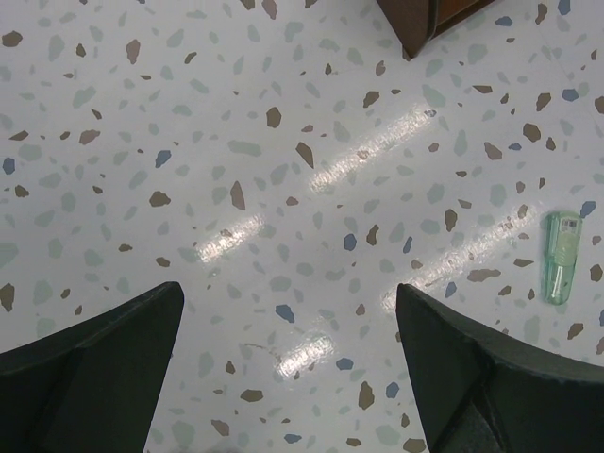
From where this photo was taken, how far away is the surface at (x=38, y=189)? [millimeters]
343 millimetres.

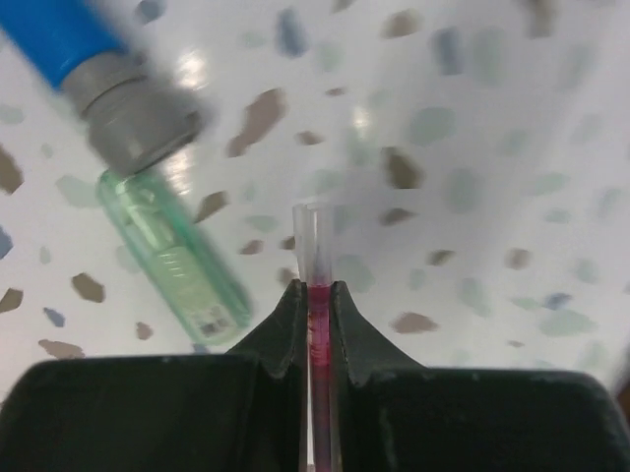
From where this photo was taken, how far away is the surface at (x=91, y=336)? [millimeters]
184 millimetres.

